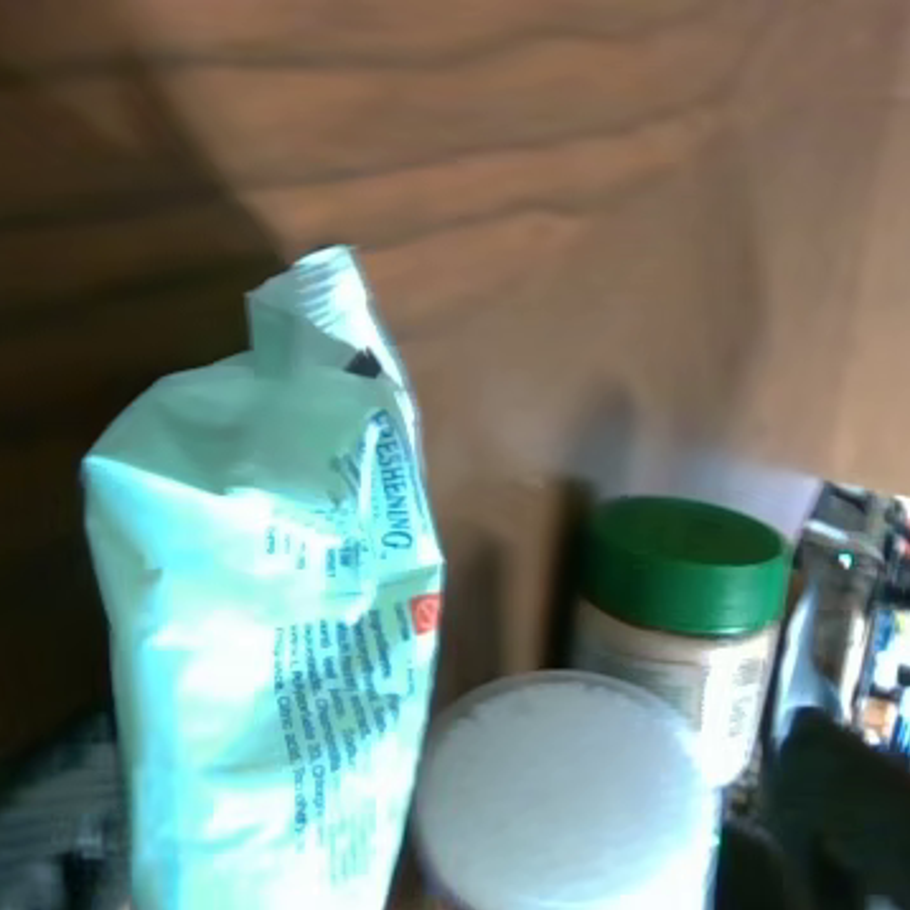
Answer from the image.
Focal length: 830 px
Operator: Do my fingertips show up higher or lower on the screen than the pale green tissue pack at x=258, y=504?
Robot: lower
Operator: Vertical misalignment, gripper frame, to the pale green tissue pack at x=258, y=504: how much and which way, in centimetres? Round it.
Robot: up: 3 cm
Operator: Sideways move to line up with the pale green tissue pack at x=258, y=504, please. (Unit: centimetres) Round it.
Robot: left: 2 cm
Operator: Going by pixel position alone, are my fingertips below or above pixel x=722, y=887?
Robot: above
